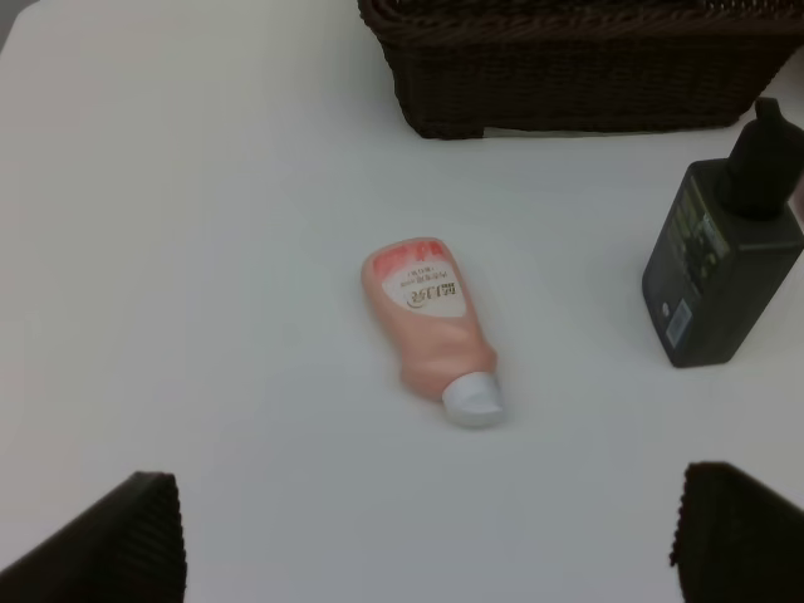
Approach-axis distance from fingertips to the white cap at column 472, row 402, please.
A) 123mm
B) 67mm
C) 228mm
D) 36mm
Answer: C
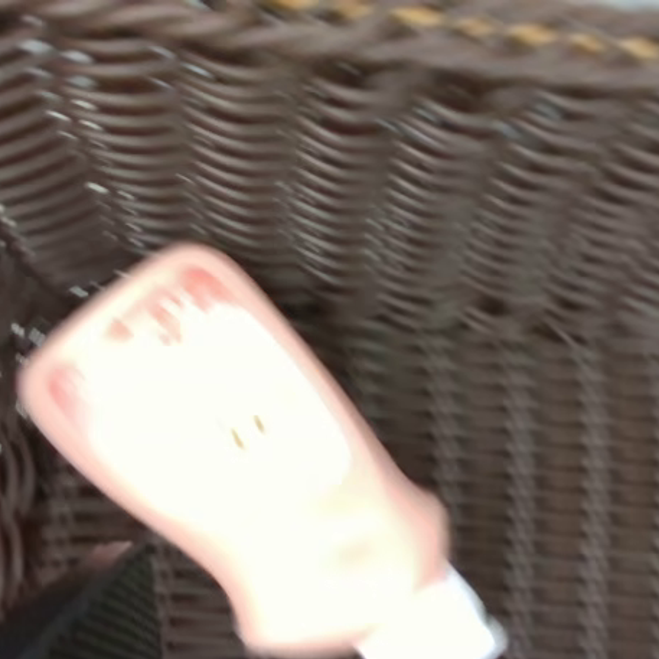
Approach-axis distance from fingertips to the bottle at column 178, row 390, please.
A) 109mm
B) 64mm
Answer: B
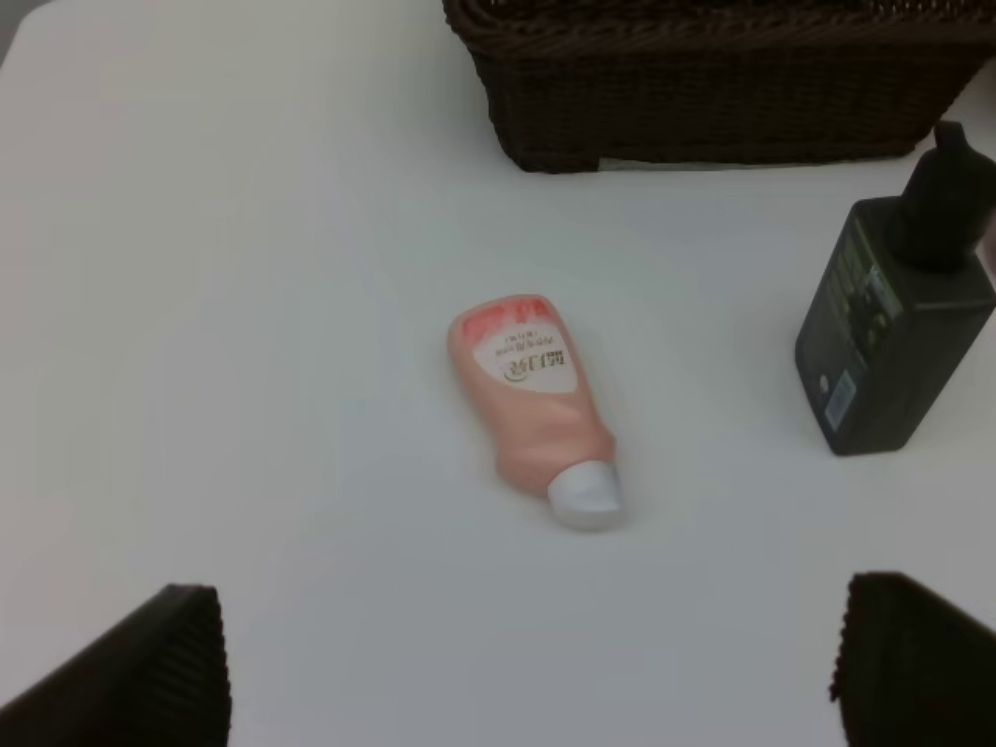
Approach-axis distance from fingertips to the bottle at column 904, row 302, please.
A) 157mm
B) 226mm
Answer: B
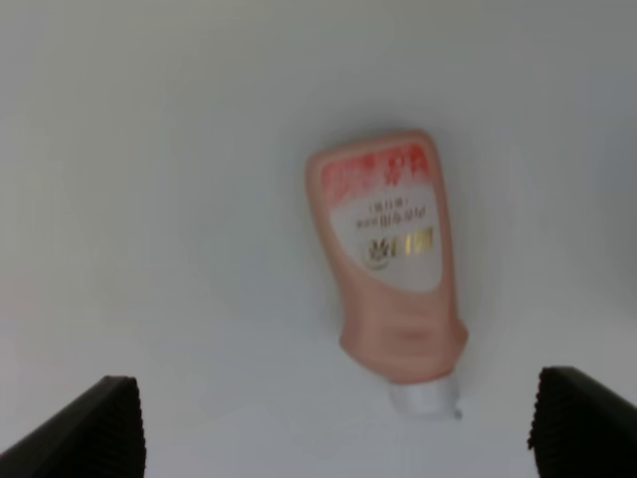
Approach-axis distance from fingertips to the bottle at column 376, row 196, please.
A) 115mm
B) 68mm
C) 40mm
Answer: A
